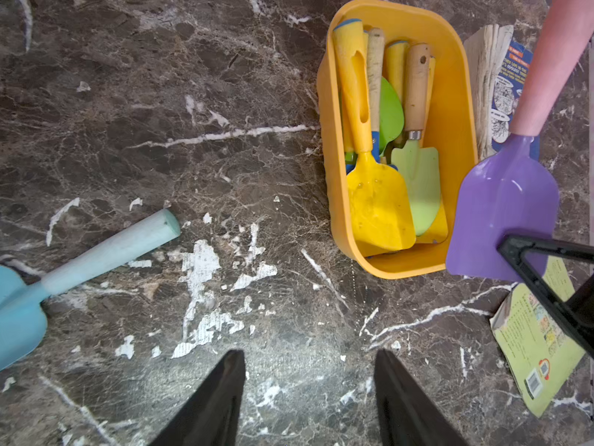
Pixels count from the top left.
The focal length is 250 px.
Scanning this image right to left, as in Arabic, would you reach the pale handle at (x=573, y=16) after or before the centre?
before
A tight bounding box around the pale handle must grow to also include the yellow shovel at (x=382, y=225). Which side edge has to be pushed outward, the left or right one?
left
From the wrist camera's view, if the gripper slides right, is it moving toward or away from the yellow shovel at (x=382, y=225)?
toward
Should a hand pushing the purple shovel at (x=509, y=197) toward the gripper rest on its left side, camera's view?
no
